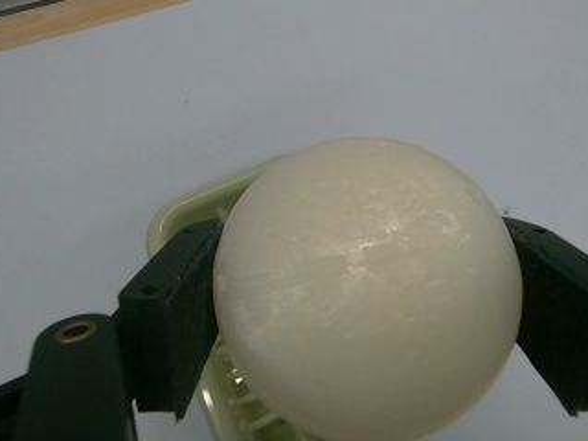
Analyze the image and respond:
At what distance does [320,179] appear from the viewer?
0.265 feet

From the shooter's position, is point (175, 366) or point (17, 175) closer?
point (175, 366)

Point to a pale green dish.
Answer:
(195, 214)

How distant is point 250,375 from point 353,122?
18.4cm

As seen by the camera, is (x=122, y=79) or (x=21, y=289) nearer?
(x=21, y=289)

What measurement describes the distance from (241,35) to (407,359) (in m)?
0.253

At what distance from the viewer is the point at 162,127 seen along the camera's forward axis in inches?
9.15

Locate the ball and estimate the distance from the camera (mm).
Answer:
(368, 287), 70 mm

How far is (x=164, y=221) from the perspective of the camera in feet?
0.553

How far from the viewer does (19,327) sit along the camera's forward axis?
0.183 m

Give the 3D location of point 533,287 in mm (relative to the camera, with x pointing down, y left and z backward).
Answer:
(14, -49, -78)

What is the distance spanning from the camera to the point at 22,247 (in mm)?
201

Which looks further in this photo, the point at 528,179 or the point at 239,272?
the point at 528,179

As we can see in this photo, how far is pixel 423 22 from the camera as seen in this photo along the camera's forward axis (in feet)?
0.879

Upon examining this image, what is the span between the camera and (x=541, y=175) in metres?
0.208

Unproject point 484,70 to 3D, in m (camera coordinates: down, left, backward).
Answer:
(-0.095, -0.121, -0.246)

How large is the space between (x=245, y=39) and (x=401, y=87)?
0.353 ft

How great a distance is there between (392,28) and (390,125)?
86mm

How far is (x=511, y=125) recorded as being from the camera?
225 millimetres
